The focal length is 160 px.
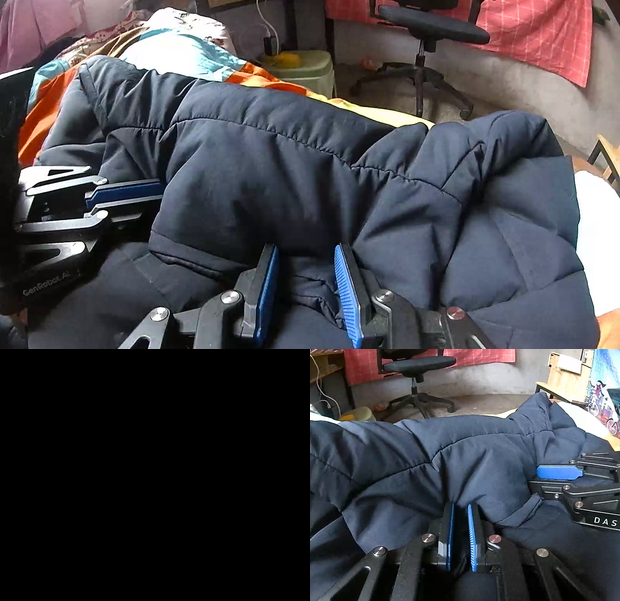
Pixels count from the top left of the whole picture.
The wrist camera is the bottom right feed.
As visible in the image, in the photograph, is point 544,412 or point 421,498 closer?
point 421,498

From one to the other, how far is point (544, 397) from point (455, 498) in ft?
0.819

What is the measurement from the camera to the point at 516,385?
70.08 inches

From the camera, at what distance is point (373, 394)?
119.7 centimetres

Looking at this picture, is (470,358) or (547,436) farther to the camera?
(470,358)

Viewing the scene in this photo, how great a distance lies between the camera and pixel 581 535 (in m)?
0.090

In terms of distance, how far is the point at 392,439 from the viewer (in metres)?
0.113

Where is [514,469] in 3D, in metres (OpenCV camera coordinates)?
(0.043, -0.004, 0.132)

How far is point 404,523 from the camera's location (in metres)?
0.094

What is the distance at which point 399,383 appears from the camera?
123.7cm

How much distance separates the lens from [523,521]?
10.9 cm

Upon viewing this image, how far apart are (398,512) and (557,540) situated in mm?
110

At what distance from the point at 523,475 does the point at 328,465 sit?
16.0 cm

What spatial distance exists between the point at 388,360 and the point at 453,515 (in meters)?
1.401

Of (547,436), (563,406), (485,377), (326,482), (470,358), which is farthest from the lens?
(485,377)

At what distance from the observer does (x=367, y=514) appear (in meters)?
0.089

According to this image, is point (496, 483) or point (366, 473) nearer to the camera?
point (366, 473)

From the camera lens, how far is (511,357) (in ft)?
4.648

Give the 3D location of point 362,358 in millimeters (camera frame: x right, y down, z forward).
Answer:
(-861, -986, 842)

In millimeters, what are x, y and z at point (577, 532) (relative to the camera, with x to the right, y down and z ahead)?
(86, 45, 91)

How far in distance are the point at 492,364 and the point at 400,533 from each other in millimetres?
1931

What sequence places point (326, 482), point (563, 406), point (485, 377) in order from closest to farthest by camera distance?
point (326, 482) < point (563, 406) < point (485, 377)

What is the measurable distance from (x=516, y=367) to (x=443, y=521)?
2138 millimetres
